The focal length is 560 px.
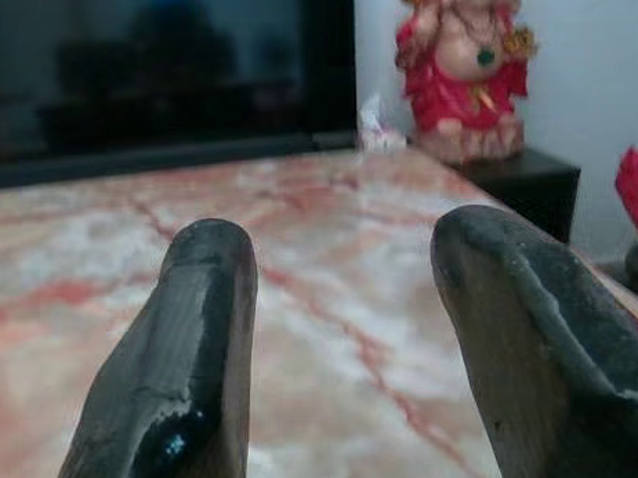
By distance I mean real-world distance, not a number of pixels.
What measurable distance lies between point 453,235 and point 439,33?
1253mm

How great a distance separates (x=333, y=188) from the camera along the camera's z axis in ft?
2.137

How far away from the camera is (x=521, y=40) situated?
49.96 inches

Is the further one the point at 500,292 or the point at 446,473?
the point at 446,473

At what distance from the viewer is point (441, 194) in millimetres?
607

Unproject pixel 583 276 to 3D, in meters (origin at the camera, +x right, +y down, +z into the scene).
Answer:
(0.033, 0.005, 0.072)

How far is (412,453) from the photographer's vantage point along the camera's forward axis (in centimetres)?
26.2

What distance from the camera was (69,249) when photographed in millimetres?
530

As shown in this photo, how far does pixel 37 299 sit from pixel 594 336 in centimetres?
45.4

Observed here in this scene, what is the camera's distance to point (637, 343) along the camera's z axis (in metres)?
0.064

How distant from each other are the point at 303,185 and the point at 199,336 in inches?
24.20

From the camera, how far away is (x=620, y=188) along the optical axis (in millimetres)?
919

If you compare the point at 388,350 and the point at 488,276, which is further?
the point at 388,350

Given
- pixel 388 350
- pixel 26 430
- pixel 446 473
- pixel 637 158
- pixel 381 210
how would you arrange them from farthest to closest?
pixel 637 158 → pixel 381 210 → pixel 388 350 → pixel 26 430 → pixel 446 473

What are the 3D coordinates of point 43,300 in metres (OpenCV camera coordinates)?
(-0.222, 0.049, 0.431)

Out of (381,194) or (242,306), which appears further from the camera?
(381,194)

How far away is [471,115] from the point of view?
1278 millimetres

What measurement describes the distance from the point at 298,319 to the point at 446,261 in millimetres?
288

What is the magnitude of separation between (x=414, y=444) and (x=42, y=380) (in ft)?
0.747

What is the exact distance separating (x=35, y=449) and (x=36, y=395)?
4.9cm

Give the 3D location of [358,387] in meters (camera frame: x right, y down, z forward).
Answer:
(0.021, 0.082, 0.309)

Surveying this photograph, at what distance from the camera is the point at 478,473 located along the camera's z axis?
24.9 cm

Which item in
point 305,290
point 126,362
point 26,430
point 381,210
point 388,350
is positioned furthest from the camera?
point 381,210
